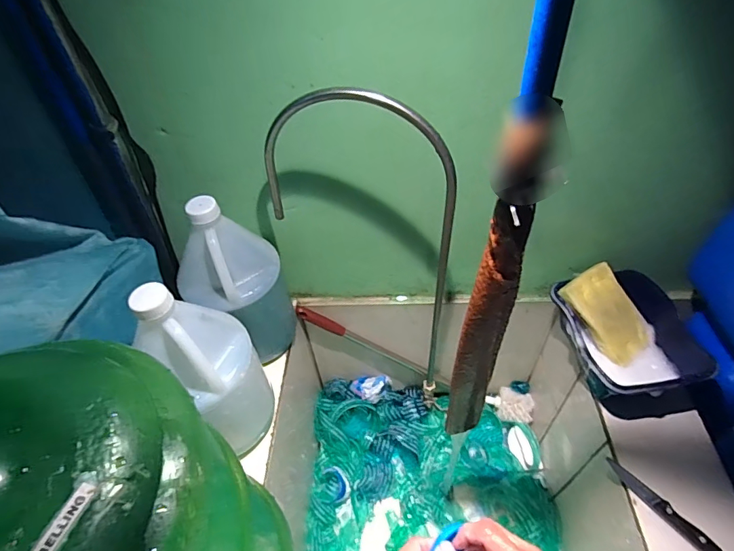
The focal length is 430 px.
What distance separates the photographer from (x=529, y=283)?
778 mm

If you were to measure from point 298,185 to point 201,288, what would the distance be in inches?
7.82

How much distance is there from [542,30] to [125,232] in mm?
652

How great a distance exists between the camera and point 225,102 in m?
0.545

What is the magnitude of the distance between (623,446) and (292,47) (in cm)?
68.0

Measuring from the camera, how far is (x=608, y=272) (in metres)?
0.678

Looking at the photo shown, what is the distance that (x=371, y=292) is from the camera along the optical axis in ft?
2.589

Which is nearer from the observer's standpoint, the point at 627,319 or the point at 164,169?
the point at 164,169

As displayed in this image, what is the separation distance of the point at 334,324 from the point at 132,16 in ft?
1.794

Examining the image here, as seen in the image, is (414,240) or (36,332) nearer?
(36,332)

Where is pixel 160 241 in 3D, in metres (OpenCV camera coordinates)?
(-0.327, -0.054, 0.685)

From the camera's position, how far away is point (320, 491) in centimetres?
89.7

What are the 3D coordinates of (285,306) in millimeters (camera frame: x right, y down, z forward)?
(-133, 51, 710)

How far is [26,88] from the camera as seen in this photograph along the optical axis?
539mm

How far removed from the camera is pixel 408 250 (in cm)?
72.0

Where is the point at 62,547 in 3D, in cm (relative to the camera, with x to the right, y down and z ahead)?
(-14.9, 13.4, 21.2)

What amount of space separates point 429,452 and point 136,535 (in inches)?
31.10

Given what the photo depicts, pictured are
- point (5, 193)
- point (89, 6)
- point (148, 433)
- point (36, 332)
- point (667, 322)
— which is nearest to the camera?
point (148, 433)

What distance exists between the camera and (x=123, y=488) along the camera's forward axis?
23.6 centimetres

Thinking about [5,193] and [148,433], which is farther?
[5,193]

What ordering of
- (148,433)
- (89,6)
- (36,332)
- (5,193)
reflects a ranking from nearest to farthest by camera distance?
(148,433) → (36,332) → (89,6) → (5,193)

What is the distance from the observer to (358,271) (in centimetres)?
76.2

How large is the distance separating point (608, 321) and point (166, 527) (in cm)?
64.4
